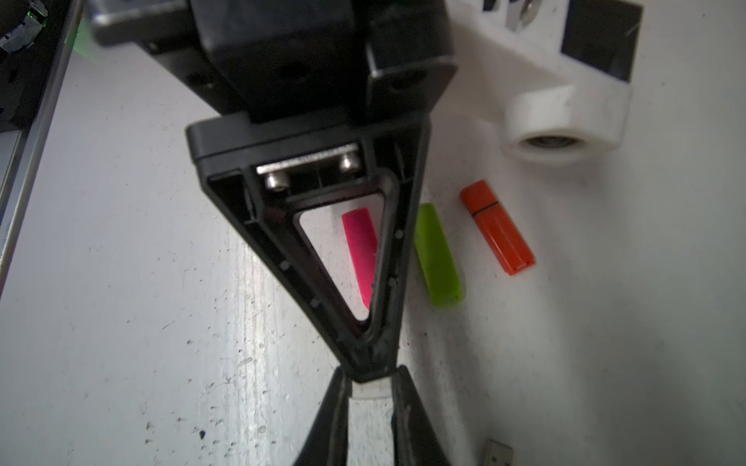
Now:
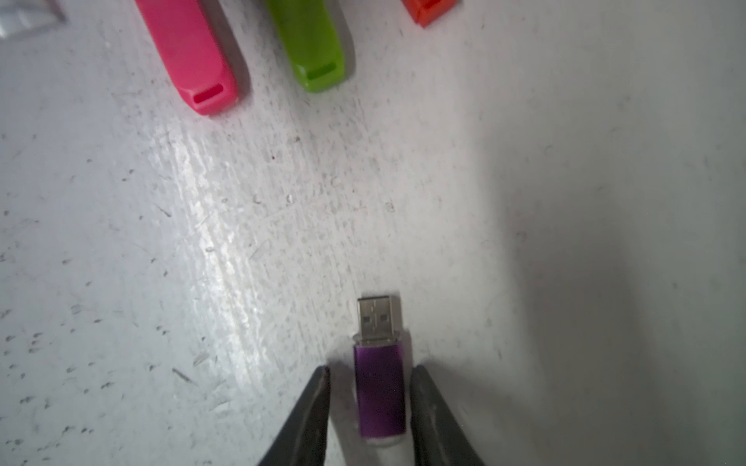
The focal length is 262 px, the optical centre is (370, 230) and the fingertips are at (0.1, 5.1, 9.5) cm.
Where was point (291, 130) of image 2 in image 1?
[421, 327]
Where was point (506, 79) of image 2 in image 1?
[568, 316]
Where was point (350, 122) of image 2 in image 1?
[460, 328]
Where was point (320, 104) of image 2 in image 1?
[441, 313]
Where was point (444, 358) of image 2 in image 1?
out of view
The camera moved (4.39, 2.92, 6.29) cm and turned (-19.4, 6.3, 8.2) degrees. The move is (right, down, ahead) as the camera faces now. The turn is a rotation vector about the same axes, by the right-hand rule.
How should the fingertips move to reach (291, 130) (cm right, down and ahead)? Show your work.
Same point in image 1: (421, 327)
Lens distortion: small
With the camera's turn undone = (421, 327) rotated by (19.4, -6.3, -8.2) degrees = (396, 228)
Shift in x = 396 − 291 = 105 px
Pixels from centre = 396 − 370 = 26 px
Depth = (focal length × move right − pixels from centre × move ahead) ÷ shift = (262 × 4.39 − 26 × 6.29) ÷ 105 = (1150.18 − 163.54) ÷ 105 = 986.64 ÷ 105 = 9.4 cm
Right of the camera ≈ -2.8 cm
Down from the camera ≈ -3.3 cm
From the fingertips = (right, down, depth) − fingertips = (-2.8, -3.3, 9.4) − (0.1, 5.1, 9.5) = (-2.9, -8.4, -0.1) cm
Would the fingertips close on that exact spot? no
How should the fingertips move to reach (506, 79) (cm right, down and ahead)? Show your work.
Same point in image 1: (568, 316)
Lens distortion: small, but non-square pixels can throw off triangulation
Depth by eye ≈ 9.7 cm
Right of the camera ≈ 5.0 cm
Down from the camera ≈ -5.2 cm
From the fingertips = (right, down, depth) − fingertips = (5.0, -5.2, 9.7) − (0.1, 5.1, 9.5) = (4.9, -10.3, 0.2) cm
Would the fingertips close on that exact spot? no
